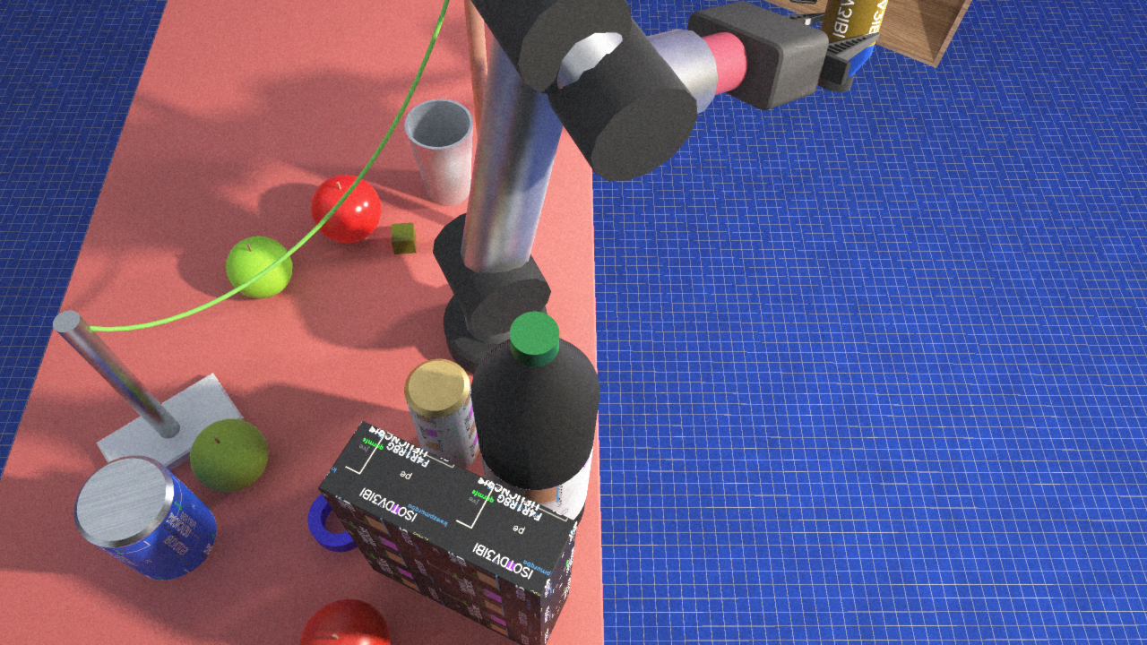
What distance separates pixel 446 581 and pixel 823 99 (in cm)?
175.6

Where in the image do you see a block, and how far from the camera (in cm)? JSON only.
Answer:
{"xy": [403, 238], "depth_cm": 89.2}

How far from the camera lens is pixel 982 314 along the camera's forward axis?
1760 millimetres

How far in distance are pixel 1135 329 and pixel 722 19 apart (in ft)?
5.127

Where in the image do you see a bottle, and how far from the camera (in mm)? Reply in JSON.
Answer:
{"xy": [538, 415], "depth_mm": 539}

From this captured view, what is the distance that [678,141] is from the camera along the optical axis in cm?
56.5

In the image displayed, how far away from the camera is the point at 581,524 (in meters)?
0.767

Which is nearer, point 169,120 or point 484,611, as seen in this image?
point 484,611

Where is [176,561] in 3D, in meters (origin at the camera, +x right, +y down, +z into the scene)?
(-0.329, 0.197, 0.700)

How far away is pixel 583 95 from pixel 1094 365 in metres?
1.591

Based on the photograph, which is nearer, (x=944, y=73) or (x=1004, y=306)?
(x=1004, y=306)

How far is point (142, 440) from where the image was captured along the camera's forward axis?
779mm

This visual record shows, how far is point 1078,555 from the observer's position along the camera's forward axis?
150.9cm

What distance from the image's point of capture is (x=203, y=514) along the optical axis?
723 mm

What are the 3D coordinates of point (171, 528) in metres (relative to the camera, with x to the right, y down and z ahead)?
(-0.316, 0.163, 0.667)

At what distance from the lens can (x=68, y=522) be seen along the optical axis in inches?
29.66

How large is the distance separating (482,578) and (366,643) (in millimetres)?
161

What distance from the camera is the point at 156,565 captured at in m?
0.690

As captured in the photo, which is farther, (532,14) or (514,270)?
(514,270)
